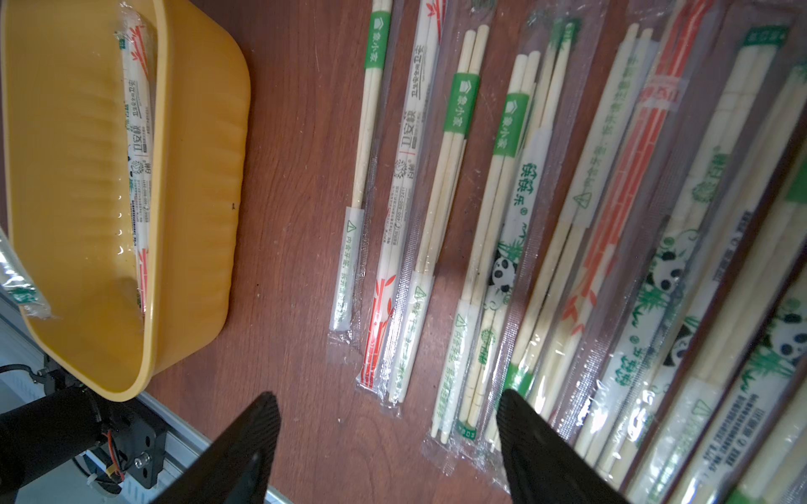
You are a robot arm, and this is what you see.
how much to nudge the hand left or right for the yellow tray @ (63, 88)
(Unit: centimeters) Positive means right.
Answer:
-25.5
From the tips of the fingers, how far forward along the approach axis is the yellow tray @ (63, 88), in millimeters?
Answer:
180
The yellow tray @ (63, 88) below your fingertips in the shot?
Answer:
no
